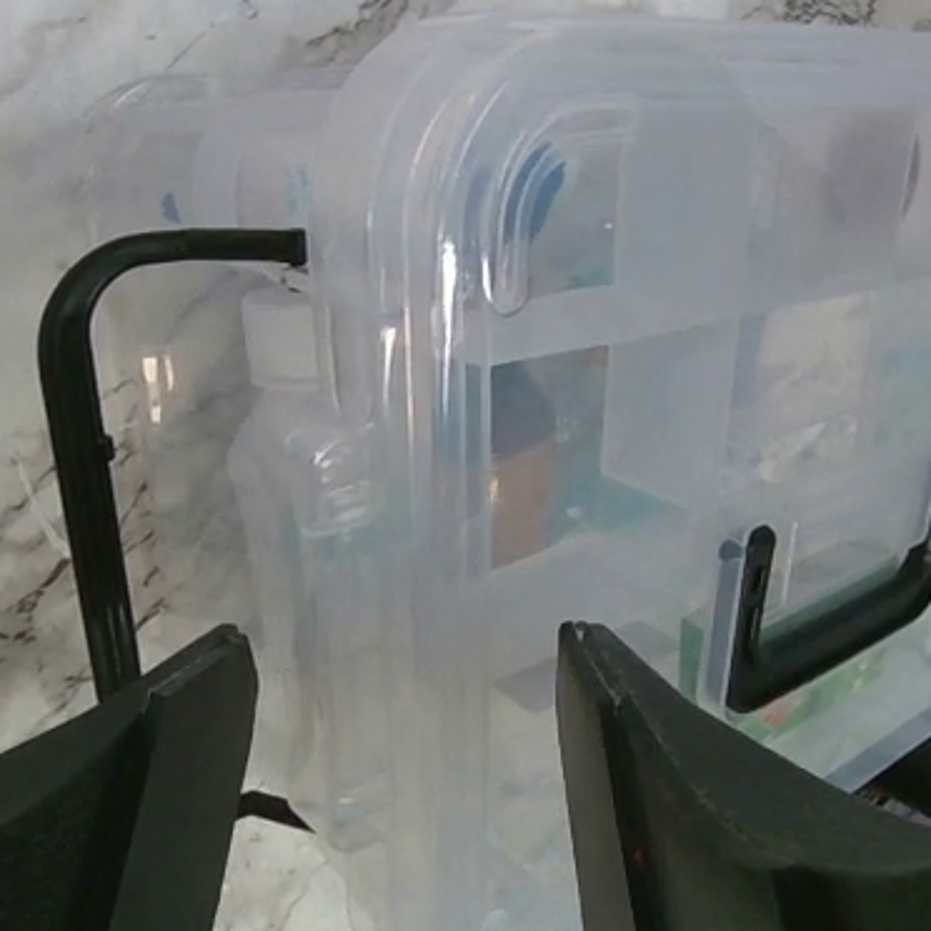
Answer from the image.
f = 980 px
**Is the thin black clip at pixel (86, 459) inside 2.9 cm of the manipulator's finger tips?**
No.

